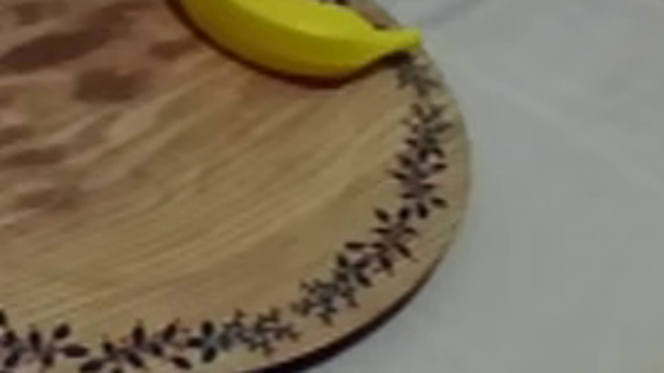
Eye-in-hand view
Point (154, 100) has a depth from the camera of 42.1 cm.
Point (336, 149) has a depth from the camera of 42.1 cm.
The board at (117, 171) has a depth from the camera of 38.4 cm.
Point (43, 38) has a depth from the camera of 44.0 cm.
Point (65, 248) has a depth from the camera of 35.1 cm.
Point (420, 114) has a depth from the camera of 43.9 cm.
